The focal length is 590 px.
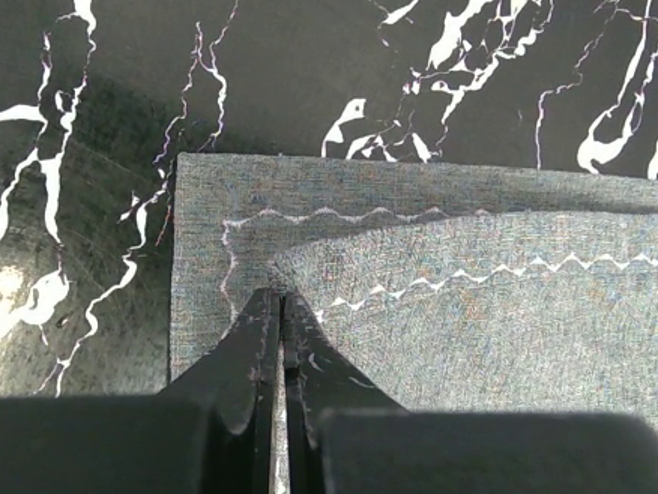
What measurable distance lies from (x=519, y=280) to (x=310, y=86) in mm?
109

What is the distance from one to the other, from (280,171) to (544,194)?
0.360ft

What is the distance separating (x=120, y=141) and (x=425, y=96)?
0.122 meters

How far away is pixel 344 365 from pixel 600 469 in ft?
0.211

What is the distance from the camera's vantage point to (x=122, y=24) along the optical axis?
0.664 ft

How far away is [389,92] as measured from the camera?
23.6cm

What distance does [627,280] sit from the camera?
0.821ft

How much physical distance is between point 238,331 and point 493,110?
18.1 centimetres

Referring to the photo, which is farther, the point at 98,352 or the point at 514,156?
the point at 514,156

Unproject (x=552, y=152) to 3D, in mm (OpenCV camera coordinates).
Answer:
(98, -42, 262)

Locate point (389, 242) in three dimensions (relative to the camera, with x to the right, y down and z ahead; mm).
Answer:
(19, -1, 188)

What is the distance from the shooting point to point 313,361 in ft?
0.318

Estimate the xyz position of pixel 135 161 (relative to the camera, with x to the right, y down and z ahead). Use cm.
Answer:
(-7.0, -3.1, 20.7)

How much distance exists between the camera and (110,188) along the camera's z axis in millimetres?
205

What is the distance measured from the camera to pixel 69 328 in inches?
8.02

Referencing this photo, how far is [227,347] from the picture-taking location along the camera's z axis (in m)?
0.102

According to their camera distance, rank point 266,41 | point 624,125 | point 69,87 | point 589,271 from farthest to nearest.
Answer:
point 624,125
point 589,271
point 266,41
point 69,87

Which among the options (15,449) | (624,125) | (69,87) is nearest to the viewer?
(15,449)

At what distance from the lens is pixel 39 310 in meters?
0.200

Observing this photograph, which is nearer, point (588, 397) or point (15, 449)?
point (15, 449)

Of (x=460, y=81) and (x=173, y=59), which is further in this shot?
(x=460, y=81)

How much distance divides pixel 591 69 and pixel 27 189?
24.0cm

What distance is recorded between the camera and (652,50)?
27.6 centimetres
